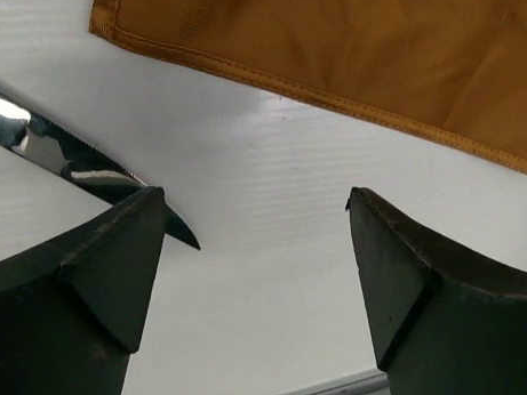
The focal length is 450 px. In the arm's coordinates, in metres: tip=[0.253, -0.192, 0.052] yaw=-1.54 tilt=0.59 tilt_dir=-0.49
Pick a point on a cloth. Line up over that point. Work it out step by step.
Cloth: at (449, 6)
Going straight down, the gripper lands at: (225, 145)
Offset right in the image ~ 0.102 m
Offset up in the image ~ 0.055 m
Image right, in the arm's axes = (cos(yaw), sin(yaw)) = (cos(-1.54), sin(-1.54)) = (0.031, -1.000)
Image up, in the arm's axes = (-sin(yaw), cos(yaw)) = (1.000, 0.031)
Move = offset right * image right + offset up * image up = 0.102 * (0.031, -1.000) + 0.055 * (1.000, 0.031) = (0.058, -0.100) m
Goal = tip + move = (0.253, -0.192) + (0.058, -0.100) = (0.311, -0.292) m
Length of the move = sqrt(0.058**2 + (-0.100)**2) = 0.116 m
Lined up already (within 0.02 m)? 0.116 >= 0.02, so no
